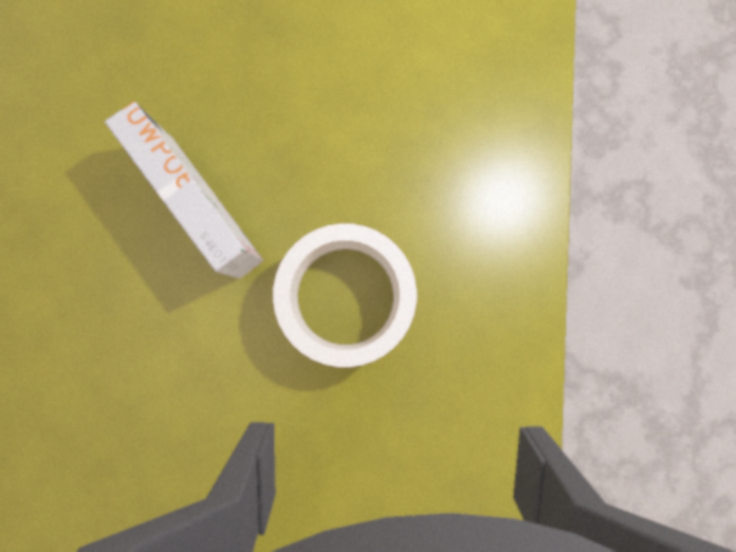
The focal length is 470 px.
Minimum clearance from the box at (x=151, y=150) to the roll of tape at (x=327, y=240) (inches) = 0.8 inches
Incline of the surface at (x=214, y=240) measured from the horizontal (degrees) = 0°
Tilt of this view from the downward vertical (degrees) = 5°
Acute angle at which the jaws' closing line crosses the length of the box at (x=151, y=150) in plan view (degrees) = 52°
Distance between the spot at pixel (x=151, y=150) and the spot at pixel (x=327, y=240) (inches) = 5.0 inches
